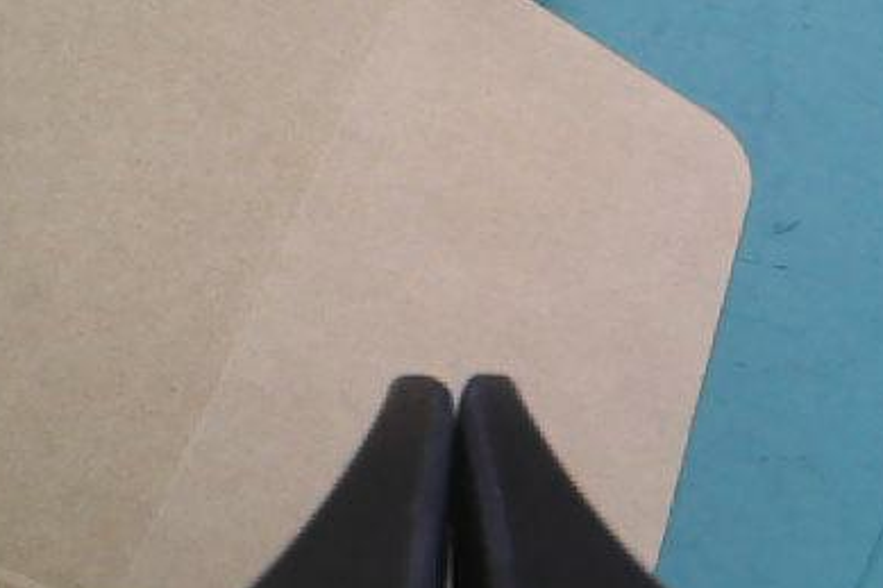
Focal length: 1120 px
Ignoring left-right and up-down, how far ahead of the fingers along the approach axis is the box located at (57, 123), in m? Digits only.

0.159

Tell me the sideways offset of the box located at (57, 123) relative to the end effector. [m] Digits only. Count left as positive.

0.096

